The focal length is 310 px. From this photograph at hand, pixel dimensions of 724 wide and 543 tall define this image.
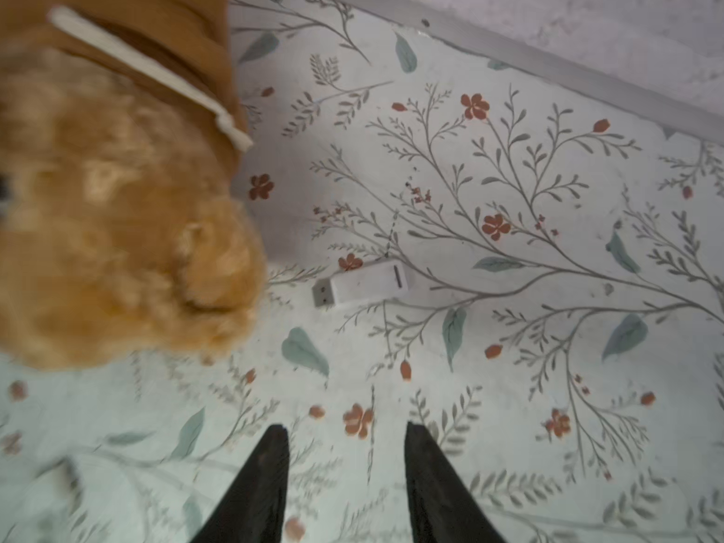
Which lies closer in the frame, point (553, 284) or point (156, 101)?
point (156, 101)

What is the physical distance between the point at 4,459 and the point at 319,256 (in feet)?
0.674

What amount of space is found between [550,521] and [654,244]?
6.20 inches

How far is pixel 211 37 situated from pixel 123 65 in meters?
0.037

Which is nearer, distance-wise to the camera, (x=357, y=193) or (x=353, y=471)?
(x=353, y=471)

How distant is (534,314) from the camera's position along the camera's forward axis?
18.5 cm

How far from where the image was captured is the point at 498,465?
0.172 metres

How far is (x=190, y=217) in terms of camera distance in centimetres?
11.0

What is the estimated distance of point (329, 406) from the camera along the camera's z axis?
0.174 meters

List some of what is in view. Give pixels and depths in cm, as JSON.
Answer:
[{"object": "white usb drive", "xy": [359, 284], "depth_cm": 18.0}]

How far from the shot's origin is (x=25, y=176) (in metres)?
0.090

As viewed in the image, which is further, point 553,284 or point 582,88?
point 582,88

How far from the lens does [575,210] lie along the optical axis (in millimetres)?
196

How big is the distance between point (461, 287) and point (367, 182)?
0.082 meters

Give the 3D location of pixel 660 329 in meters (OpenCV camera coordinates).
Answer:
(0.168, 0.030, 0.186)

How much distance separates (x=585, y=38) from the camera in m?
0.218

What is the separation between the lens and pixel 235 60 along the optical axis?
0.681 feet

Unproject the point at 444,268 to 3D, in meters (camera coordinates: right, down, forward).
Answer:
(0.048, -0.002, 0.188)
